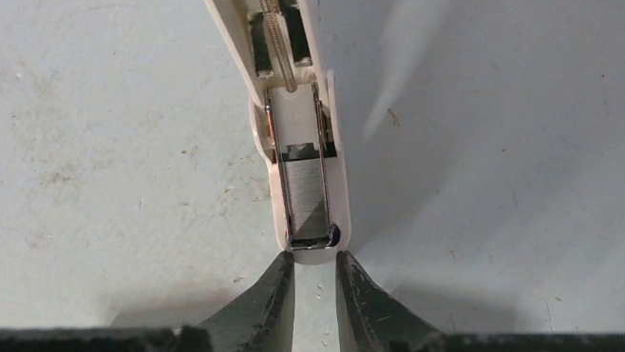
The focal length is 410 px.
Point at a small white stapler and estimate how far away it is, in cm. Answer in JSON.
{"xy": [263, 15], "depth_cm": 9.7}
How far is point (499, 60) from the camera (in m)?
0.140
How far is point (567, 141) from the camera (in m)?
0.141
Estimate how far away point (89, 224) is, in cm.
16.3
